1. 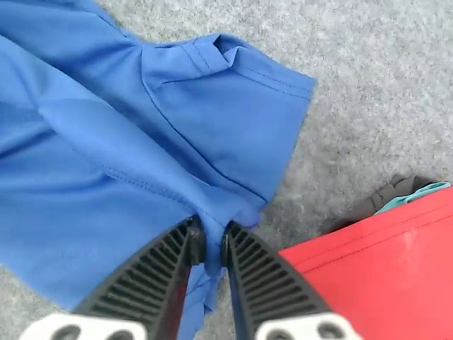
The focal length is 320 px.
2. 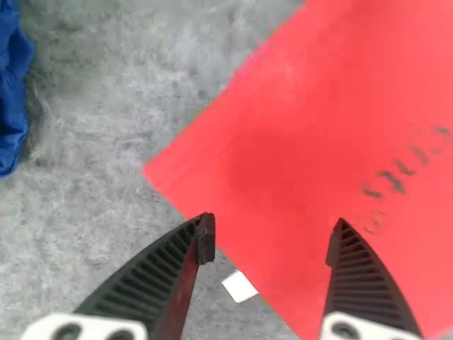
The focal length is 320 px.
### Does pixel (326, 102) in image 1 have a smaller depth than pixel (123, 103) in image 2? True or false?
false

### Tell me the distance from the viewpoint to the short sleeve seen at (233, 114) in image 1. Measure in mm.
204 mm

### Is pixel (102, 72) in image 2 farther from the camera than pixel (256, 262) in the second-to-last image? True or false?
true

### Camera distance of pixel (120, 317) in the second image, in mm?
78 mm

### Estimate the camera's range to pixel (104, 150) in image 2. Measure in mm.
193 mm

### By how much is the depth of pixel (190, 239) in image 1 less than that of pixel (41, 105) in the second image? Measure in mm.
64 mm

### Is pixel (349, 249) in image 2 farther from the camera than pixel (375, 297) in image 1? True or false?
false

